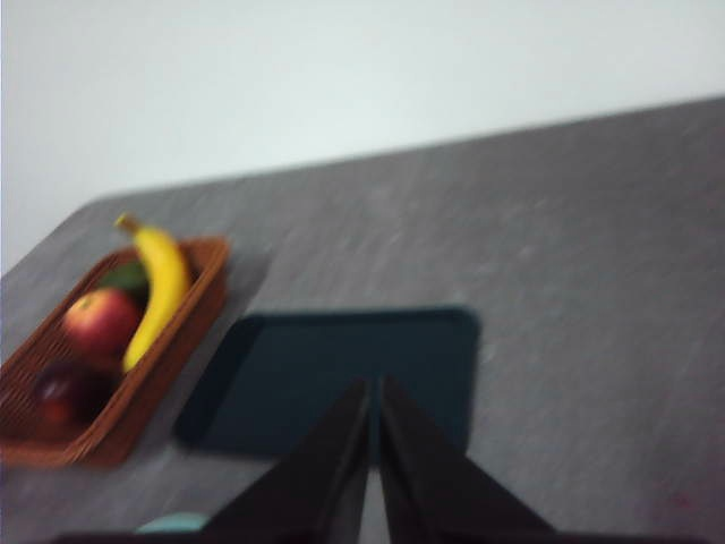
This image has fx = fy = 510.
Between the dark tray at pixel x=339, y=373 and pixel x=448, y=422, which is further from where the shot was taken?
In terms of distance to the camera, between pixel x=448, y=422 and the dark tray at pixel x=339, y=373 the larger belongs to the dark tray at pixel x=339, y=373.
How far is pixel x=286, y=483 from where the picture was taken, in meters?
Seen from the camera, pixel x=286, y=483 lies at a depth of 0.077 m.
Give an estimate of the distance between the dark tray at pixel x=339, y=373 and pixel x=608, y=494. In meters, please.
In the real scene, the dark tray at pixel x=339, y=373 and pixel x=608, y=494 are separated by 0.232 m, point to point.
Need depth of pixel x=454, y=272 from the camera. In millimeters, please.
Pixel x=454, y=272 has a depth from the camera of 526 mm.
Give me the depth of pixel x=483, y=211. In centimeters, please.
Measured from the camera, pixel x=483, y=211 is 59.1 cm away.
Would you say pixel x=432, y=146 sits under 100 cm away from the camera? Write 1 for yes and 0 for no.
1
